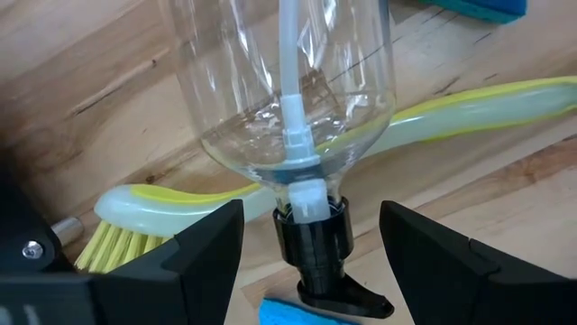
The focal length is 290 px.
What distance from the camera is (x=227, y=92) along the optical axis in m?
0.111

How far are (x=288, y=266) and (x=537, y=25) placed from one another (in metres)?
0.142

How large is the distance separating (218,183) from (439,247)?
9.4cm

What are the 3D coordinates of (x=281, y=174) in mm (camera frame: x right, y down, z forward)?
(-3, 3, 87)

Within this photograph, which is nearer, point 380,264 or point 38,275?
point 38,275

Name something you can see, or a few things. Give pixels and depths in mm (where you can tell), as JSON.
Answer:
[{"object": "clear bottle", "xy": [288, 81]}, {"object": "yellow-green brush", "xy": [469, 104], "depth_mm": 106}]

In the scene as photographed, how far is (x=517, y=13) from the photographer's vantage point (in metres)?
0.103

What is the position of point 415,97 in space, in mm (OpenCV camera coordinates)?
(51, -28, 118)

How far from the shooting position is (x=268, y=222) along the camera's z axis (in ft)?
0.446

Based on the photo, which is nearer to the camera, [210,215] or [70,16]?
[210,215]

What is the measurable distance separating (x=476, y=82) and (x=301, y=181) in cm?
8.5

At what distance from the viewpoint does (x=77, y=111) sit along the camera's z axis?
12.9 centimetres

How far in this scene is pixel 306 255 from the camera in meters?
0.088

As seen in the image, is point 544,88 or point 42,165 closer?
point 544,88

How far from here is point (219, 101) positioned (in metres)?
0.114

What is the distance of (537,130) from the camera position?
0.119 meters

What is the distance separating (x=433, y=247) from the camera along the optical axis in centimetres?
7.5

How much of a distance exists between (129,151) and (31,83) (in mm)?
50
